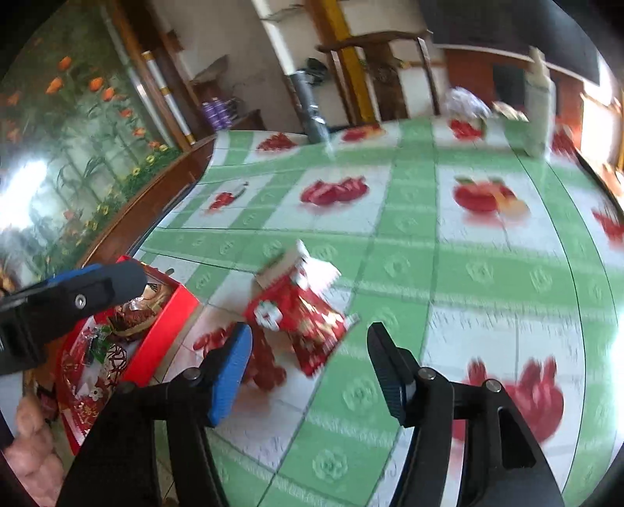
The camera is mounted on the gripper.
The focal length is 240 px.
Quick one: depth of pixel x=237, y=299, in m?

0.210 m

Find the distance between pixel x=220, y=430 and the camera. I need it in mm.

130 mm

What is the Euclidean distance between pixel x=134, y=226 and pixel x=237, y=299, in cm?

104.4 cm

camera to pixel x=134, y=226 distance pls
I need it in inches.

35.4 in

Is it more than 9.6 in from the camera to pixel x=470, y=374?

No

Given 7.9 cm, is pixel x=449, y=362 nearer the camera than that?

No

